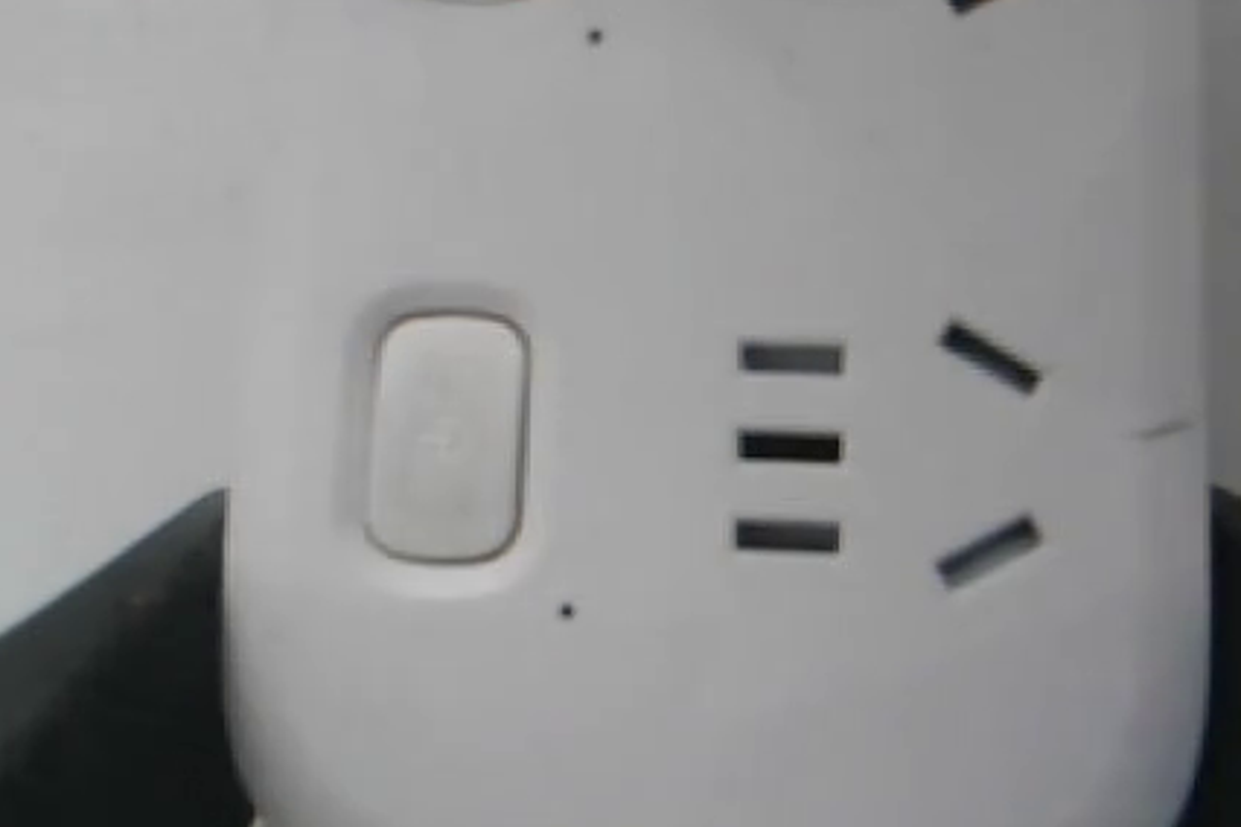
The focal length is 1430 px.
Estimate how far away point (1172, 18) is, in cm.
10.4
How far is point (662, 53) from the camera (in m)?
0.10
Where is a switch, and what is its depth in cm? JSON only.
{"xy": [452, 371], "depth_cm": 9.8}
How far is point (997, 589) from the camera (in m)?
0.10
